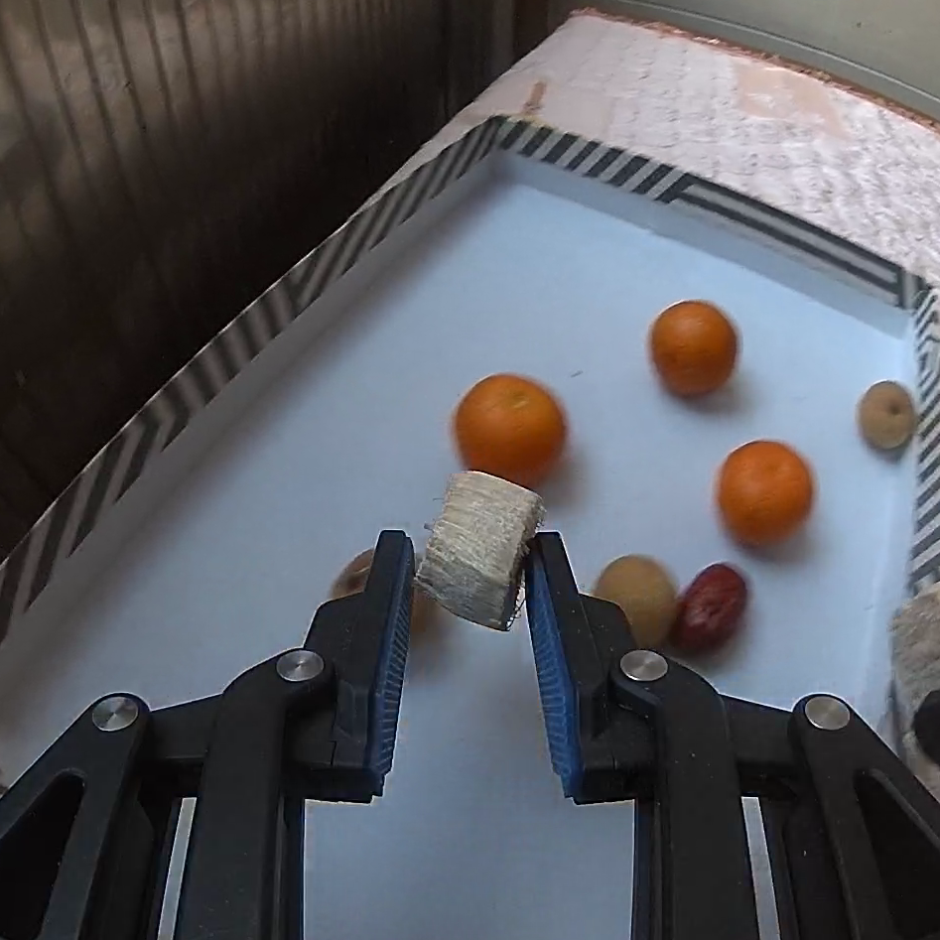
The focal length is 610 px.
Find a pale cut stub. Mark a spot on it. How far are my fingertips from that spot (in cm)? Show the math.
Where the fingertips would meet: pixel (463, 567), depth ≈ 13.1 cm
Pale cut stub: pixel (486, 522), depth ≈ 10.9 cm
Ahead = object depth − fingertip depth = 10.9 − 13.1 = -2.2 cm
Right of the fingertips ≈ 0.4 cm
Down from the fingertips ≈ -1.4 cm
Total distance = √(ahead² + right² + down²) = √((-2.2)² + 0.4² + (-1.4)²) = 2.6 cm
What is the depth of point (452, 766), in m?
0.133
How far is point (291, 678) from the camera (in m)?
0.074
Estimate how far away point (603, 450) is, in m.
0.193
